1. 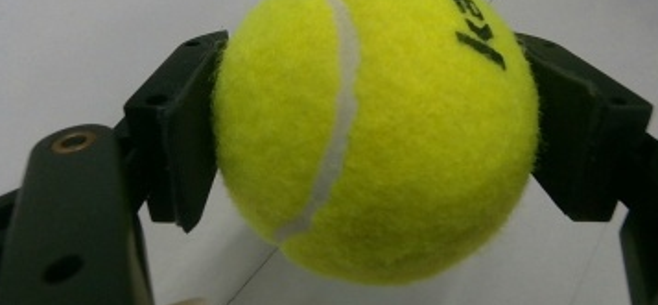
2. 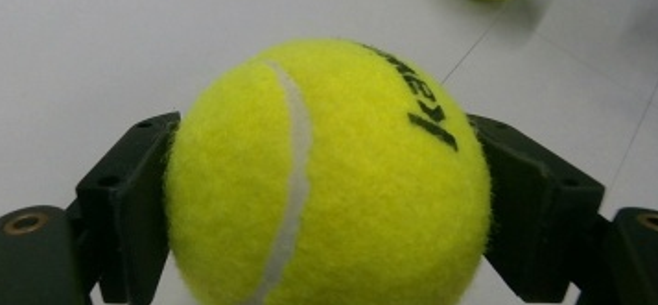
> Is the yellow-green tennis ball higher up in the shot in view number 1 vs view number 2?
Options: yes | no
yes
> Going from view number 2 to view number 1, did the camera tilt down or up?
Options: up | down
down
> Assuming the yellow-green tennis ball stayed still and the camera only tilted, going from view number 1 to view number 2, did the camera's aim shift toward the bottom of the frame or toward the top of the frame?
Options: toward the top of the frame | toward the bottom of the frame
toward the top of the frame
